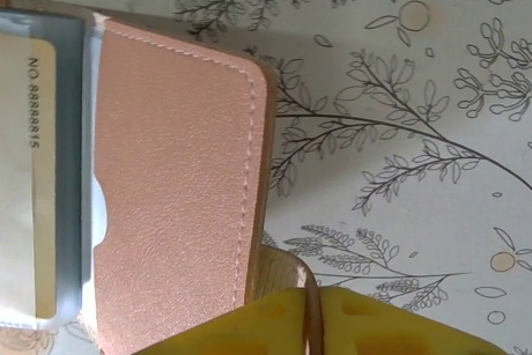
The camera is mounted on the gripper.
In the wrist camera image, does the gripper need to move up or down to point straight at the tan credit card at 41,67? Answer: up
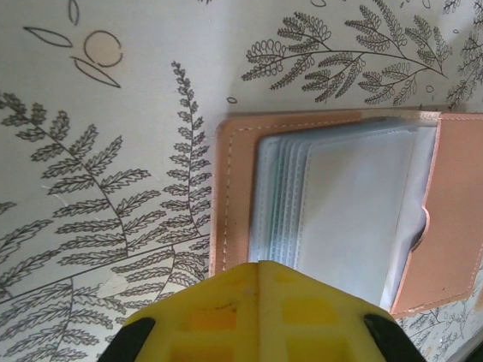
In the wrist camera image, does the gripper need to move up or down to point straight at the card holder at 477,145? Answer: up
